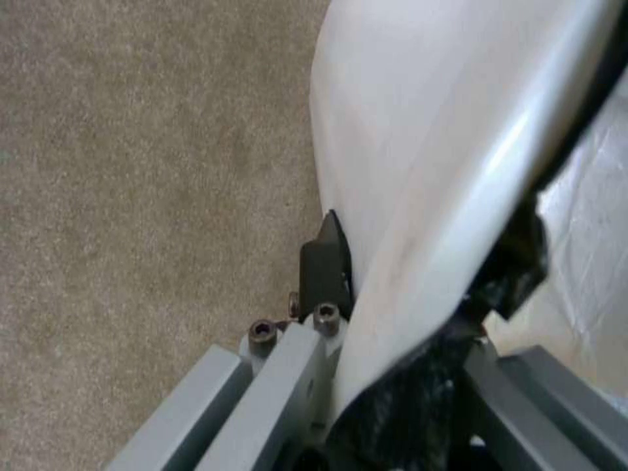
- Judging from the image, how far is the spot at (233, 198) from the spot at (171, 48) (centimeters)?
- Roughly 12.4 cm in a straight line.
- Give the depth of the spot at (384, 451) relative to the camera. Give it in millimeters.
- It's 81 mm away.
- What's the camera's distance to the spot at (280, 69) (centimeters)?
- It's 36.8 cm away.
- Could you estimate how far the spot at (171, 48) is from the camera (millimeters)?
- Close to 308 mm.
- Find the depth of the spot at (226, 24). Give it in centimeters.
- Looks like 33.6 cm.
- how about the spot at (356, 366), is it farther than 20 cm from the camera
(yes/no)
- no
